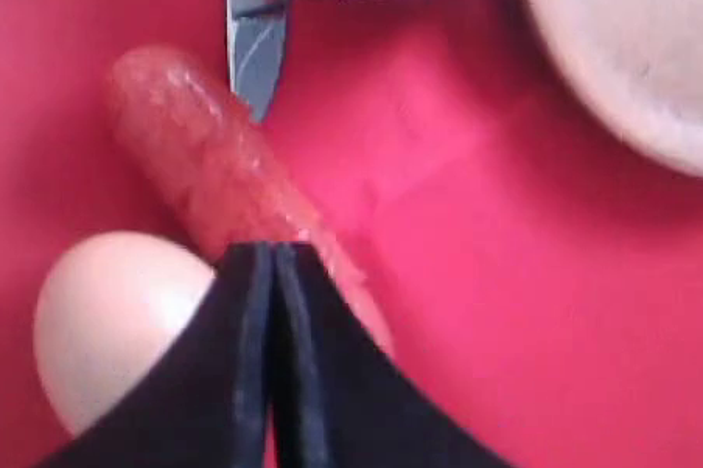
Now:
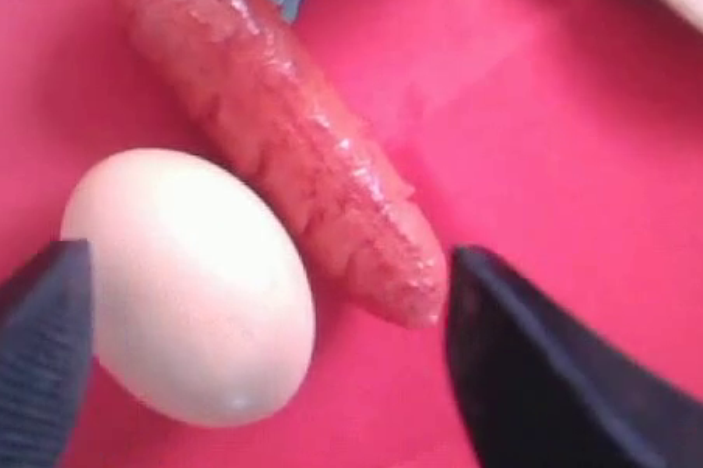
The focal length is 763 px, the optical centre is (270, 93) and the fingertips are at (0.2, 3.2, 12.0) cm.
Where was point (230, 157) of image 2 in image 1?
[199, 242]
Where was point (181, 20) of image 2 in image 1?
[162, 123]
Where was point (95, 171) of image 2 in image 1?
[76, 254]
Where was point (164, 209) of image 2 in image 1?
[137, 293]
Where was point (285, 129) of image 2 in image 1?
[250, 220]
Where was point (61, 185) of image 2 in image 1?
[40, 260]
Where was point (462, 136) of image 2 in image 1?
[412, 226]
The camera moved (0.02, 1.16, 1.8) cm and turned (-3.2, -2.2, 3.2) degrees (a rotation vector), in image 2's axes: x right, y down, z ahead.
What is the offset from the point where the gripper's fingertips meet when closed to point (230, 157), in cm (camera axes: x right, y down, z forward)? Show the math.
In image 1: (199, 242)
Lens distortion: small
Corrected for the turn = (199, 242) rotated by (3.2, 2.2, -3.2) degrees = (236, 201)
Parallax in y = 201 − 157 = 44 px
Pixels from centre = 201 − 93 = 108 px
Depth = (focal length × move down − pixels from centre × move ahead) ÷ parallax = (763 × 1.16 − 108 × 1.8) ÷ 44 = (885.08 − 194.4) ÷ 44 = 690.68 ÷ 44 = 15.7 cm
Right of the camera = (x − centre x) × depth ÷ focal length = (230 − 270) × 15.7 ÷ 763 = -0.8 cm
Down from the camera = (y − centre y) × depth ÷ focal length = (157 − 93) × 15.7 ÷ 763 = 1.3 cm
Offset = (right, down, depth) − fingertips = (-0.8, 1.3, 15.7) − (0.2, 3.2, 12.0) = (-1.0, -1.9, 3.7) cm
Between the fingers? no
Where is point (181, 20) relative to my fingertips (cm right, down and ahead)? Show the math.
In image 1: (162, 123)
Lens distortion: small
Corrected for the turn = (162, 123) rotated by (3.2, 2.2, -3.2) degrees = (192, 85)
Parallax in y = 85 − 20 = 65 px
Pixels from centre = 85 − 93 = -8 px
Depth = (focal length × move down − pixels from centre × move ahead) ÷ parallax = (763 × 1.16 − (-8) × 1.8) ÷ 65 = (885.08 − (-14.4)) ÷ 65 = 899.48 ÷ 65 = 13.8 cm
Right of the camera = (x − centre x) × depth ÷ focal length = (181 − 270) × 13.8 ÷ 763 = -1.6 cm
Down from the camera = (y − centre y) × depth ÷ focal length = (20 − 93) × 13.8 ÷ 763 = -1.3 cm
Offset = (right, down, depth) − fingertips = (-1.6, -1.3, 13.8) − (0.2, 3.2, 12.0) = (-1.8, -4.5, 1.8) cm
Between the fingers? no
